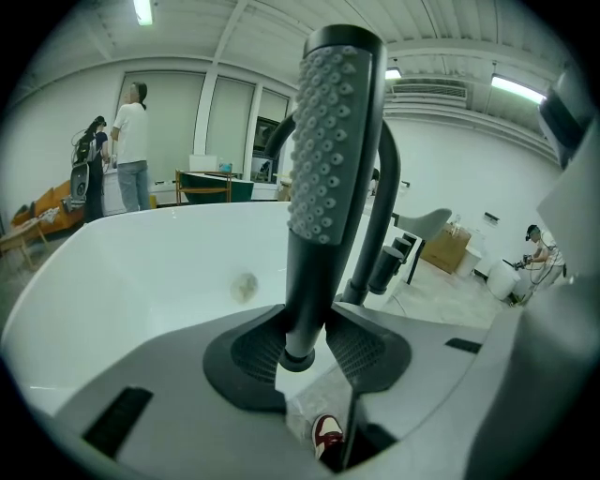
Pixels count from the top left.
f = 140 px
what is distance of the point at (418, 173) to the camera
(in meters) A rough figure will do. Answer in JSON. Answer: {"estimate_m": 2.2}
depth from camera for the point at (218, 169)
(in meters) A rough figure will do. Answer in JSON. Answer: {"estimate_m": 1.5}
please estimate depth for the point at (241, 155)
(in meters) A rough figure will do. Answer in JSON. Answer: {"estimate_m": 2.5}
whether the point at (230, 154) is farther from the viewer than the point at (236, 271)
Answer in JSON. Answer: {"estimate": true}
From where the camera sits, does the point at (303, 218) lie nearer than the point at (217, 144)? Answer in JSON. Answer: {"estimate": true}
